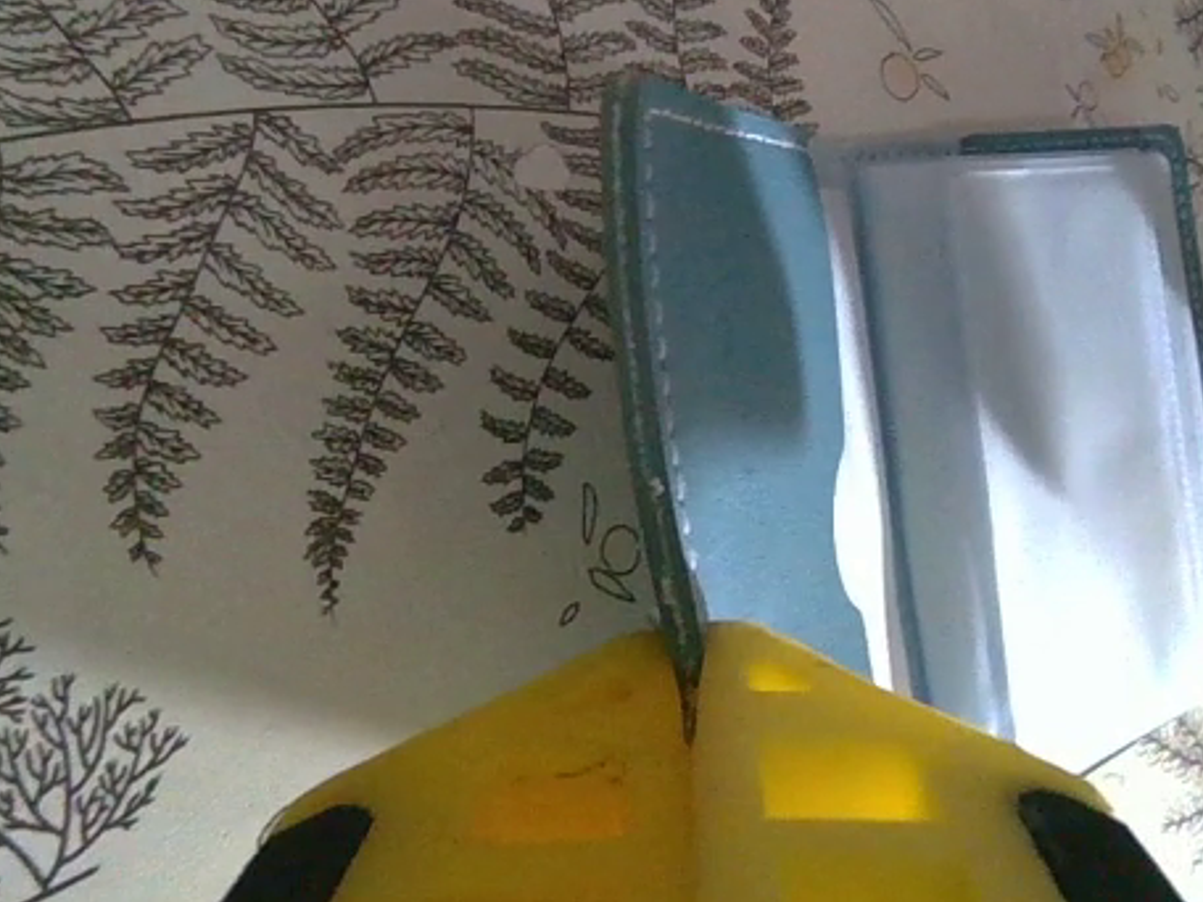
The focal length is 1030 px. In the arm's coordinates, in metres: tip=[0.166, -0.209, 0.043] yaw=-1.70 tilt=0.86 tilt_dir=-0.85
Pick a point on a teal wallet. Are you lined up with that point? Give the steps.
Teal wallet: at (937, 404)
Going straight down, the gripper lands at: (535, 642)
Error right in the image: about 0.059 m
Error up in the image: about 0.028 m
Image right, in the arm's axes = (cos(yaw), sin(yaw)) = (cos(-1.70), sin(-1.70)) = (-0.129, -0.992)
Image up, in the arm's axes = (-sin(yaw), cos(yaw)) = (0.992, -0.129)
Move = error right * image right + error up * image up = 0.059 * (-0.129, -0.992) + 0.028 * (0.992, -0.129) = (0.020, -0.062) m
Goal = tip + move = (0.166, -0.209) + (0.020, -0.062) = (0.186, -0.271) m
Length of the move = sqrt(0.020^2 + (-0.062)^2) = 0.065 m
Lined up (within 0.02 m)? 0.065 >= 0.02, so no
